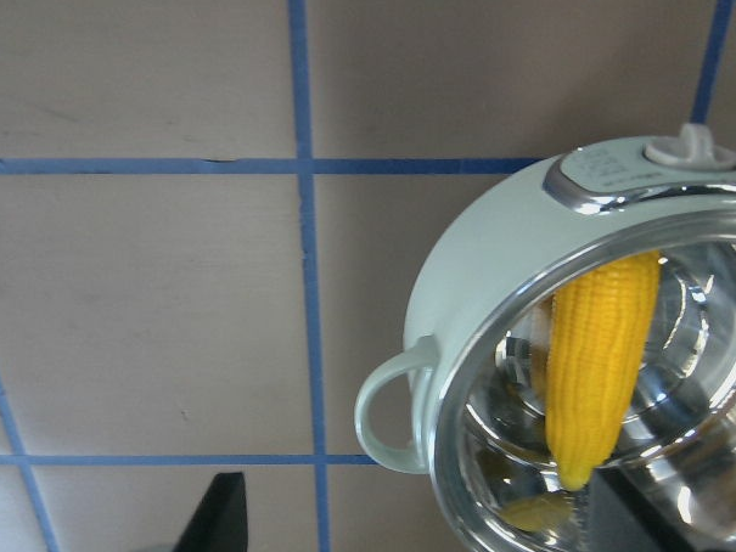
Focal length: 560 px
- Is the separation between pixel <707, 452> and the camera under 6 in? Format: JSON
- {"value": false}
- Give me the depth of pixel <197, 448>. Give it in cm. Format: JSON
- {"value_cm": 44.6}
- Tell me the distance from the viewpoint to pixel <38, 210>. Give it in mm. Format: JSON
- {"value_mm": 360}
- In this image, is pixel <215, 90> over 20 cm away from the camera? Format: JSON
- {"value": true}
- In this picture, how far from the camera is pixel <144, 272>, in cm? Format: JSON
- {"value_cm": 37.9}
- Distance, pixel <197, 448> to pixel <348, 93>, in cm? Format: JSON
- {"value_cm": 29.7}
